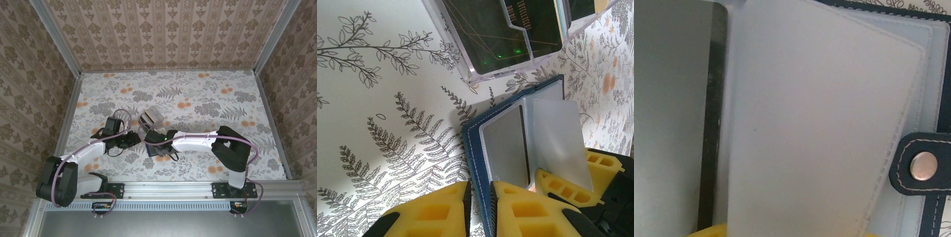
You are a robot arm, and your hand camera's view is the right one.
1. Operator question: how far should I jog the arm left/right and up/down to center on the snap strap seen at (940, 165), in inches? Reply in plain English.
Shift 2.1 in to the right and 0.9 in up.
2. If I'm looking through this camera, how far away is the snap strap seen at (940, 165), in inches? Reply in plain English.
It's 3.5 in away.
